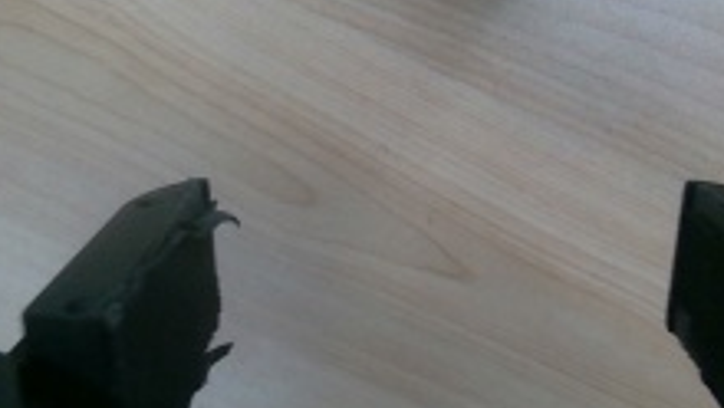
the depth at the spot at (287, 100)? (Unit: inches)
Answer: 7.8 in
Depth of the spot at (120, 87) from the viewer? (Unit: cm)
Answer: 19.9 cm
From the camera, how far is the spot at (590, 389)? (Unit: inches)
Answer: 8.4 in
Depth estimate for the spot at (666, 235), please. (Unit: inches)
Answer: 8.0 in
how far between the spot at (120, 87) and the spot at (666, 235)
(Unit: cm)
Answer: 16.0 cm
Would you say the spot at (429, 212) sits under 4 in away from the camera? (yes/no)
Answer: no
